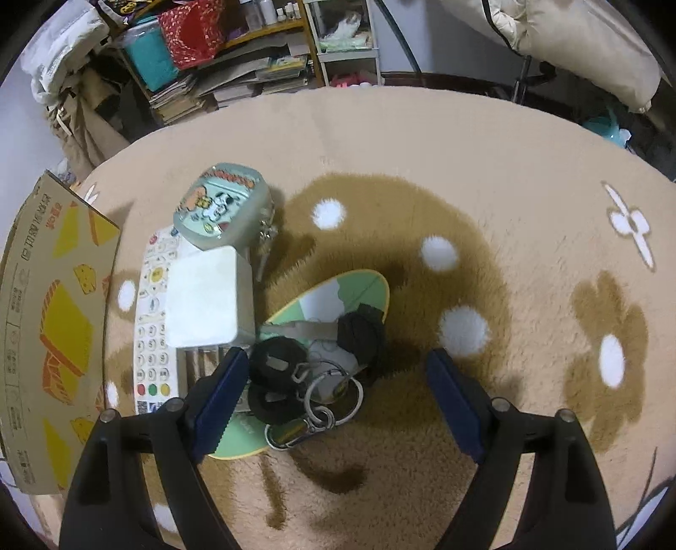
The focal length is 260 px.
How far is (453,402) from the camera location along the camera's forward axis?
79 millimetres

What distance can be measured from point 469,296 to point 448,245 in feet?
0.105

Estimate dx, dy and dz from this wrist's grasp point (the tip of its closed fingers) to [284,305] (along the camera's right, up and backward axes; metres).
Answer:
(-0.030, 0.023, -0.015)

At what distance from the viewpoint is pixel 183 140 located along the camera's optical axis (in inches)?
9.75

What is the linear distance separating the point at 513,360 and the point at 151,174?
0.370m

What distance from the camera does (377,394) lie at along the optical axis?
118mm

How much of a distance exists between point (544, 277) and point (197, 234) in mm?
206

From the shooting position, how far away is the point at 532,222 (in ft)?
0.444

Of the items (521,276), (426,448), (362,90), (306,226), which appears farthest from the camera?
(362,90)

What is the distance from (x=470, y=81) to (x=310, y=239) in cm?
125.6

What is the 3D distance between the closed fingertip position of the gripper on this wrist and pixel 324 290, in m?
0.035

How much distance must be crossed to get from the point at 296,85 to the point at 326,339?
0.979 meters

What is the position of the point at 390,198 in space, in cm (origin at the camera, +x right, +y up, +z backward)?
(3.4, 5.2, -15.7)

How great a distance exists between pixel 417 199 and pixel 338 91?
0.599ft

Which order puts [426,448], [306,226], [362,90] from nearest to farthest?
[426,448] → [306,226] → [362,90]

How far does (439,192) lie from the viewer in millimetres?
154

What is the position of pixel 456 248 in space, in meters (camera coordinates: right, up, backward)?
(0.068, 0.018, -0.137)

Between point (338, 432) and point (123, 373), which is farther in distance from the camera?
point (123, 373)

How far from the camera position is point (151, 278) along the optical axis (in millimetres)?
153

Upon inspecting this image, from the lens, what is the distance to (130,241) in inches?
7.45

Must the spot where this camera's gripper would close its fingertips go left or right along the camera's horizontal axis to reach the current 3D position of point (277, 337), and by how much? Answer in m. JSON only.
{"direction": "left", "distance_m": 0.032}

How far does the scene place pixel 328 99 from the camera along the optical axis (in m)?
0.226

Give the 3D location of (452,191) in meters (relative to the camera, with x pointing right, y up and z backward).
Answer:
(0.076, 0.059, -0.153)

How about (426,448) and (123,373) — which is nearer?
(426,448)

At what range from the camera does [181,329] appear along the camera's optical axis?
11.2cm

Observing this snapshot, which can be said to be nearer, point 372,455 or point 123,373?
point 372,455

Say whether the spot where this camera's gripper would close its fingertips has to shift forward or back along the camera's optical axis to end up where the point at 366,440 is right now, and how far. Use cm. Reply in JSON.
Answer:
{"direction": "back", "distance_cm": 1.9}
